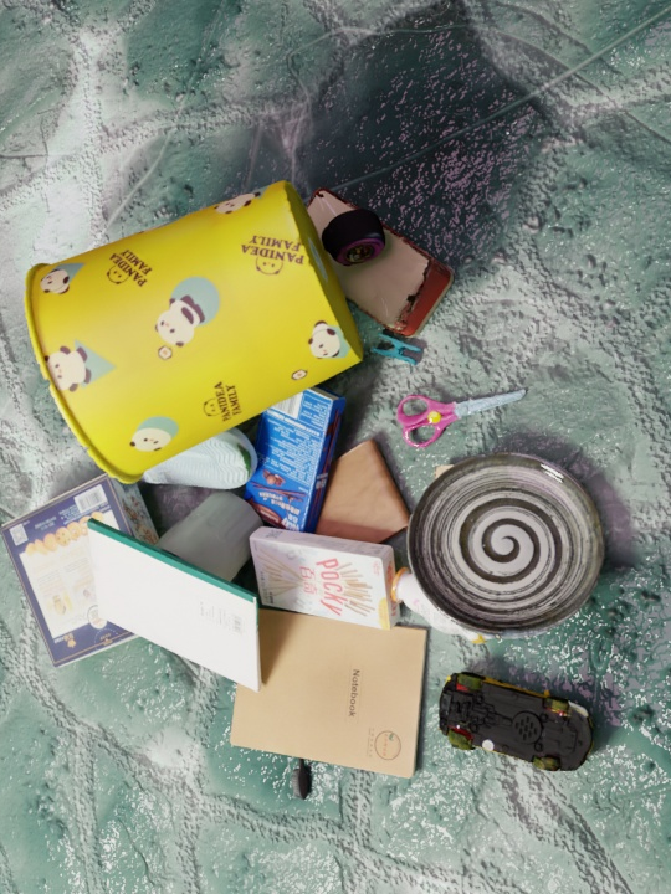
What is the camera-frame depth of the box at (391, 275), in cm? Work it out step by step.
Edge pixels: (307, 210), (438, 302)
Physical size parallel to the image plane ≈ 16.5 cm
Size in the image = sqrt((438 - 307)^2 + (302 - 210)^2) = 160 px
Focal length ≈ 1140 px
Depth = focal length * physical size / size in the image = 1140 * 16.5 / 160 = 117.6 cm
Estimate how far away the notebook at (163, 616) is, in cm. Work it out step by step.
Edge pixels: (88, 524), (257, 689)
Physical size parallel to the image plane ≈ 24.7 cm
Size in the image = sqrt((257 - 88)^2 + (689 - 524)^2) = 236 px
Depth = focal length * physical size / size in the image = 1140 * 24.7 / 236 = 119.3 cm
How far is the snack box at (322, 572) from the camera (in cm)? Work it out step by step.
Edge pixels: (253, 567), (391, 588)
Physical size parallel to the image plane ≈ 14.2 cm
Size in the image = sqrt((391 - 253)^2 + (588 - 567)^2) = 140 px
Depth = focal length * physical size / size in the image = 1140 * 14.2 / 140 = 115.6 cm
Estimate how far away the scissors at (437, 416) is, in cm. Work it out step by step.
Edge pixels: (412, 447), (525, 390)
Physical size parallel to the image plane ≈ 12.5 cm
Size in the image = sqrt((525 - 412)^2 + (447 - 390)^2) = 127 px
Depth = focal length * physical size / size in the image = 1140 * 12.5 / 127 = 112.2 cm
